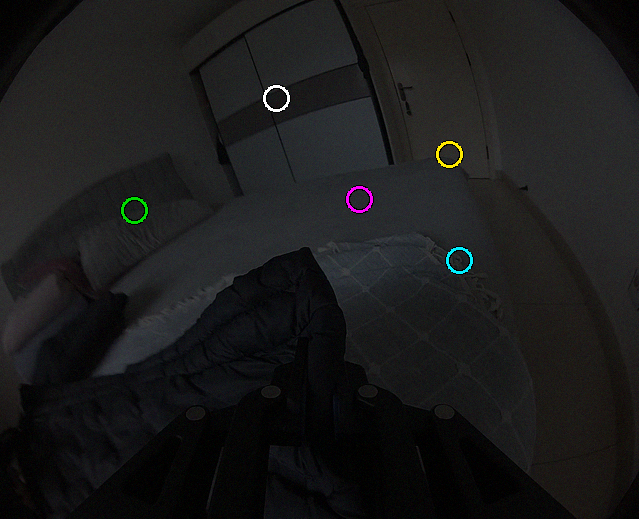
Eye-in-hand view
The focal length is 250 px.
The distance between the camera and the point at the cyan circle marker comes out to 36 cm.
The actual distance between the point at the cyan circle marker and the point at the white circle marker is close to 209 cm.
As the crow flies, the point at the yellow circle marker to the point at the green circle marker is 281 cm.
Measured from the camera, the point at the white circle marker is 168 cm away.
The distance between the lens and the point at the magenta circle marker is 80 cm.
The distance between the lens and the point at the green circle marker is 146 cm.
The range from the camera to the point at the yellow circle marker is 193 cm.
